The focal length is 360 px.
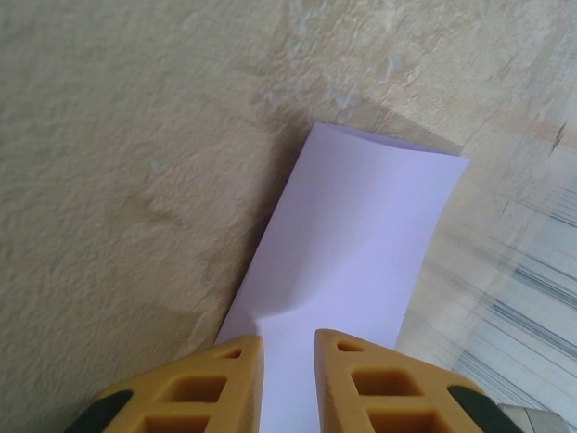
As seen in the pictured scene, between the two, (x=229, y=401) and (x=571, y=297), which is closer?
(x=229, y=401)

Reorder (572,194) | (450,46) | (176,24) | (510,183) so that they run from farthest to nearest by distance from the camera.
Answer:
(572,194) → (510,183) → (450,46) → (176,24)

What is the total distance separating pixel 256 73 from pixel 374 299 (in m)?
0.10

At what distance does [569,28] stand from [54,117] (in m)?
0.20

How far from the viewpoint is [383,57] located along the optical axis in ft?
0.24

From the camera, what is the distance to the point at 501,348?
2.094ft

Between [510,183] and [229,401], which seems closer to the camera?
[229,401]

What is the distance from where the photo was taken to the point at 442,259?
19.6cm

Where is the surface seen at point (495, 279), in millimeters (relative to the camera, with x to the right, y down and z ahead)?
(248, 75, 434)

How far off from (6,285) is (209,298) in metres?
0.04

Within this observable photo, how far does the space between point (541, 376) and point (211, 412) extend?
738 mm

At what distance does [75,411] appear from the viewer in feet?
0.20

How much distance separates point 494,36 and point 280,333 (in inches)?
4.21

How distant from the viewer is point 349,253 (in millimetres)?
102

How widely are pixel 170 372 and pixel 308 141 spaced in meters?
0.05

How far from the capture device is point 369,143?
0.08 metres

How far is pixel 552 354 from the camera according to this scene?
23.36 inches

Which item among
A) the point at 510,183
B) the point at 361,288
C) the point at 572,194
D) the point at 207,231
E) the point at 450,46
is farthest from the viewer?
the point at 572,194

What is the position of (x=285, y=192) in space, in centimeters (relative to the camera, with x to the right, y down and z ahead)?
(-0.1, -0.5, 7.3)

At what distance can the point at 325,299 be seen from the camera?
0.11 metres

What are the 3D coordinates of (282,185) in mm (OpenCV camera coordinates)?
(-1, -6, 72)

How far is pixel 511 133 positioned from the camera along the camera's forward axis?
0.564 feet

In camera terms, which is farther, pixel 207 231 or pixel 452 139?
pixel 452 139
